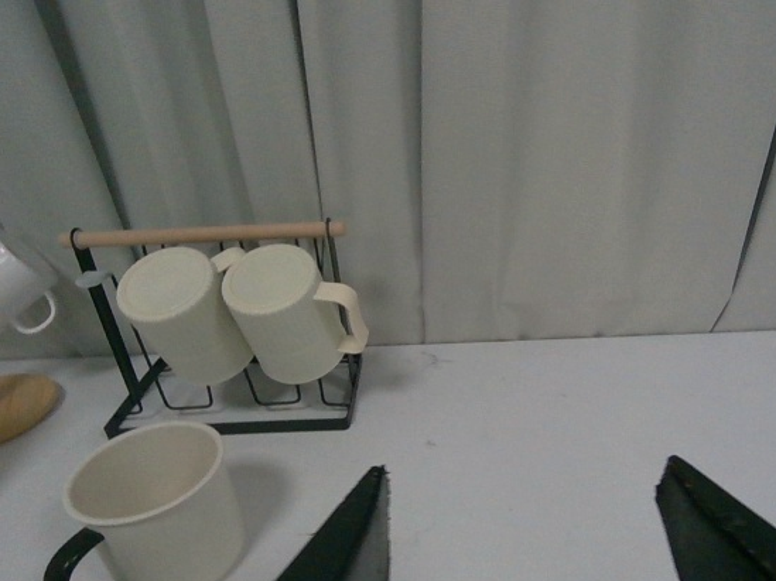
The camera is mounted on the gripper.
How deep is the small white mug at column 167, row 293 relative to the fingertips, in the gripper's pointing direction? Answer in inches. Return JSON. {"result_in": 12.3}
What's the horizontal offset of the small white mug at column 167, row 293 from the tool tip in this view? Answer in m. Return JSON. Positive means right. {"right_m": -0.227}
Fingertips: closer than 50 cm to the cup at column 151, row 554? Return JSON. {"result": true}
